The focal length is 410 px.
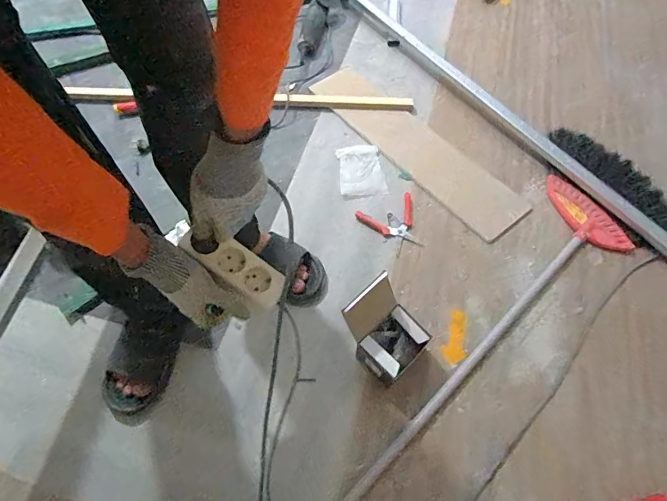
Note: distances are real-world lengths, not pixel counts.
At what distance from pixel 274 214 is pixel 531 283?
1.968 feet

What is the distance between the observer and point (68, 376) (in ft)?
2.774

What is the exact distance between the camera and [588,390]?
31.43 inches

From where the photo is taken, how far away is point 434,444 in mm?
742

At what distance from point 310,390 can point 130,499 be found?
1.262 feet

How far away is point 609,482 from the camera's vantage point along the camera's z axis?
71.1 centimetres

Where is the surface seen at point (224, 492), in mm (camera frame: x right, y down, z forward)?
(-193, 430, 731)

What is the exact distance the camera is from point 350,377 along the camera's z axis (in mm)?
825

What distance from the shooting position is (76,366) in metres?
0.856

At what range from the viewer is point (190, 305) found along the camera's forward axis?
537 mm

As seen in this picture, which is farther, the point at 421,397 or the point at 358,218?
the point at 358,218

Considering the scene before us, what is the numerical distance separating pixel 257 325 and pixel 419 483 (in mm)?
411

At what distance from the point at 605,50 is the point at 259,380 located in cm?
155.0

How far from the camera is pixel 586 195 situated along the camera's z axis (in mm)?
986

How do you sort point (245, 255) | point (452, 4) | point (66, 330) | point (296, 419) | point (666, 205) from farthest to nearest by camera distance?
point (452, 4) → point (666, 205) → point (66, 330) → point (296, 419) → point (245, 255)

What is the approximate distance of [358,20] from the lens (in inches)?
55.02

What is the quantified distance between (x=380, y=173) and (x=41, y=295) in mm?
830

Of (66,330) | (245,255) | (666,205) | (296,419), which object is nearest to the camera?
(245,255)

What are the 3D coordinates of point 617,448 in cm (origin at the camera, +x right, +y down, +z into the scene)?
(51.0, 35.6, 73.9)

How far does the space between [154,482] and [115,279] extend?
0.391 meters

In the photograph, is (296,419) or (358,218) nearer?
(296,419)

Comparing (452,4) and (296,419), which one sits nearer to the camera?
(296,419)

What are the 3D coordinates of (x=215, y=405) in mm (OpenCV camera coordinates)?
(-233, 306, 809)
